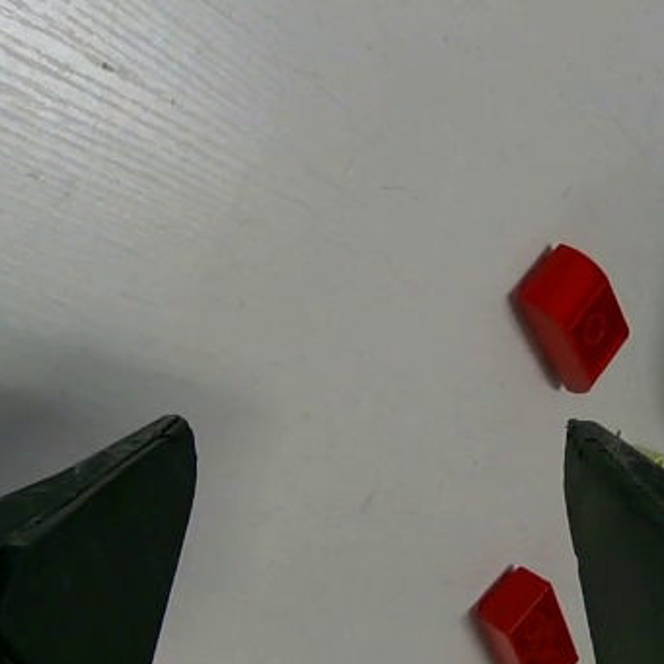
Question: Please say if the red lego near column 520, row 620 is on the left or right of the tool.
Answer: right

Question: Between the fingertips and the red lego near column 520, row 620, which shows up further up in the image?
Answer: the fingertips

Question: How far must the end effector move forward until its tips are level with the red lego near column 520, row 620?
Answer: ~39 mm

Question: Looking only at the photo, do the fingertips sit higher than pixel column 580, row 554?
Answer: yes

